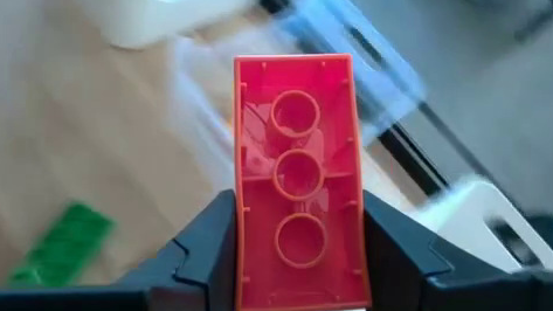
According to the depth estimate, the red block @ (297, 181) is 95 mm from the camera.
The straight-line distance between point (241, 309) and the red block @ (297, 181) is 32 mm.
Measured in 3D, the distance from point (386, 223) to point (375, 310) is 19 mm.
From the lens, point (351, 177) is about 94 mm away.
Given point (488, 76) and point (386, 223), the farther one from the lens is point (488, 76).
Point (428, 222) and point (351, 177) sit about 217 mm from each other.
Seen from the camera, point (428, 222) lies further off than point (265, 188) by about 192 mm.
